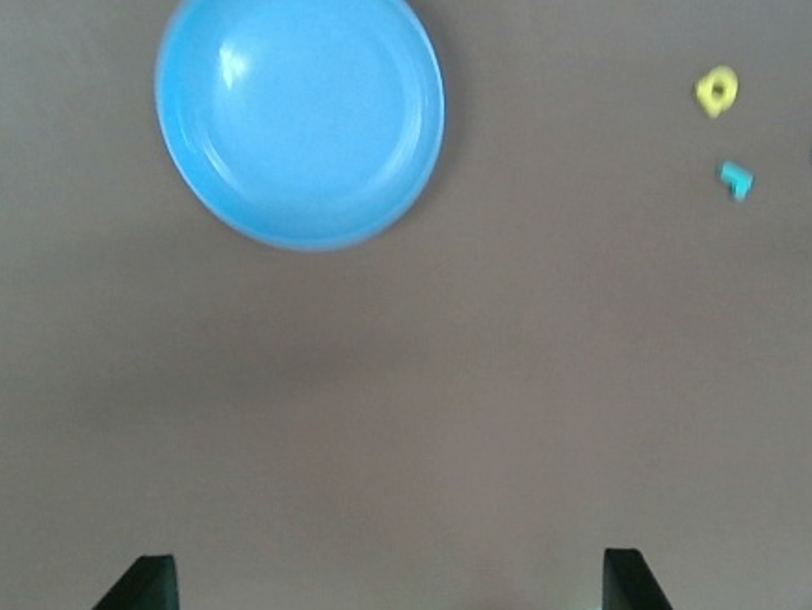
[request] In the wrist cam view, is the blue plate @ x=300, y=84 up or down from where the gripper points, and by how much (mm)?
[reply] 181 mm up
[request] Give the horizontal offset in the image from the fingertips to the blue plate. Measure in mm.
[reply] 89 mm to the left
[request] From this vantage point, how far off is the blue plate (mm)?
[reply] 507 mm
